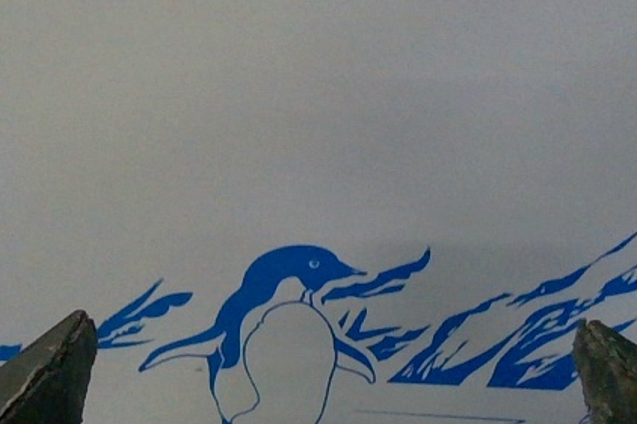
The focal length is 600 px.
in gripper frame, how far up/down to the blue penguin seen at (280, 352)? down: 11.7 centimeters
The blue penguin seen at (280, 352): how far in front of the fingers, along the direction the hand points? 12.1 centimeters
